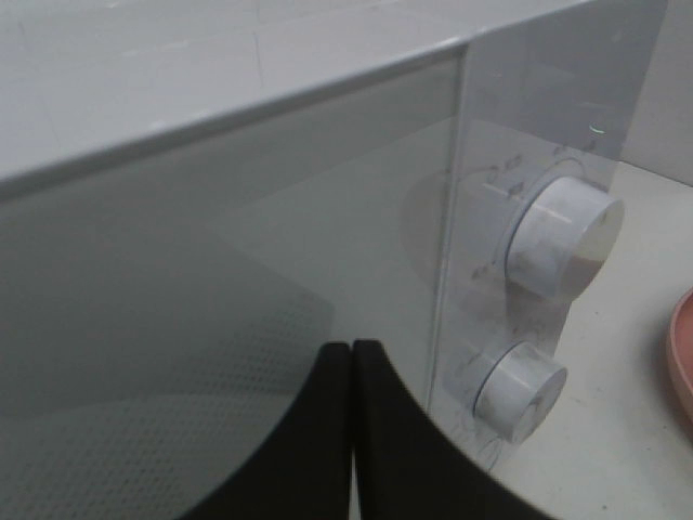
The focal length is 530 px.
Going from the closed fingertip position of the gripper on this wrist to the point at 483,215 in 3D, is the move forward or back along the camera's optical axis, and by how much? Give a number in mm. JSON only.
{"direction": "forward", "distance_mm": 24}

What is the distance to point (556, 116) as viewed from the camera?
0.148m

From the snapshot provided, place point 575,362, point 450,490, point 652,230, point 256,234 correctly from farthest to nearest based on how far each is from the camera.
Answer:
point 652,230, point 575,362, point 256,234, point 450,490

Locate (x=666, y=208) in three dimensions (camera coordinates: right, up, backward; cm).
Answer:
(31.0, 2.7, -52.0)

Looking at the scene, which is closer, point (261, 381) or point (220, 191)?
point (220, 191)

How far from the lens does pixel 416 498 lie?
0.064 metres

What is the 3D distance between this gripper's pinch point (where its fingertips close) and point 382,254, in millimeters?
29

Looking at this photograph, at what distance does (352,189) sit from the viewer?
0.104 metres

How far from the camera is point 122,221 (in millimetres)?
76

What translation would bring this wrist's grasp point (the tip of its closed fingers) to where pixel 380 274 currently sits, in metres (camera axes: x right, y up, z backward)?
(0.009, 0.023, -0.004)

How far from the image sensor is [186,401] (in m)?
0.099

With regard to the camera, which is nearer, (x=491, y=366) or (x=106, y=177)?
(x=106, y=177)

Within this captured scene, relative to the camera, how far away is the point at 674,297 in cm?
42.1

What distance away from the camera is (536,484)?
0.975 feet

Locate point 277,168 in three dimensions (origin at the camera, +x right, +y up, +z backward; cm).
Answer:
(-1.1, 1.1, -9.0)

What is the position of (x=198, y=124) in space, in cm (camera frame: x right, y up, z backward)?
(-2.1, 1.6, -7.7)

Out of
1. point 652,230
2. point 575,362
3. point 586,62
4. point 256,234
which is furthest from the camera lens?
point 652,230

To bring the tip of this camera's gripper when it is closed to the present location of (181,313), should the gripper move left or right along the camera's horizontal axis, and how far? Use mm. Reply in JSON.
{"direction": "left", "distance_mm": 27}

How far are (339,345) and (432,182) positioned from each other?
42 millimetres

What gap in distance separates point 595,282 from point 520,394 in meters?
0.277

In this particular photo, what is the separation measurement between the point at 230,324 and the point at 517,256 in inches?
3.80

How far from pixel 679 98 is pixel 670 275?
201 mm

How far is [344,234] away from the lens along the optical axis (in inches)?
4.30

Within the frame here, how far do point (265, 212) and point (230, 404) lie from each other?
1.66 inches

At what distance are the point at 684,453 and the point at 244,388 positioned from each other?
0.312m

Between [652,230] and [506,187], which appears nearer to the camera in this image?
[506,187]

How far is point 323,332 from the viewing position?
0.390 ft
